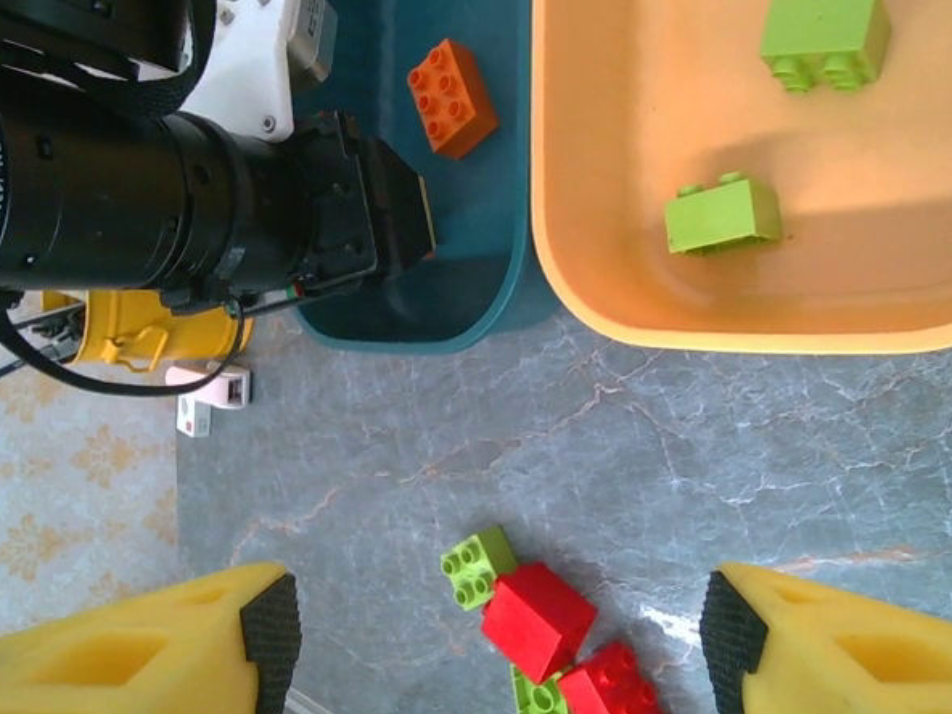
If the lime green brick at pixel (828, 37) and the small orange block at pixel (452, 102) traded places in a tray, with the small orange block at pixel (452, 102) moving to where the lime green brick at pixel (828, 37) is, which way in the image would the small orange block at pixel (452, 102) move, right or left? right
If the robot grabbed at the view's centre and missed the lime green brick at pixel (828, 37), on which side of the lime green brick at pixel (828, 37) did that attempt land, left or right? left
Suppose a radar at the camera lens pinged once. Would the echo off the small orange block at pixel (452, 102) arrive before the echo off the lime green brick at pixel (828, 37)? no
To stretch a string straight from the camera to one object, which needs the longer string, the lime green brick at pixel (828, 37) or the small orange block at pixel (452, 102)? the small orange block
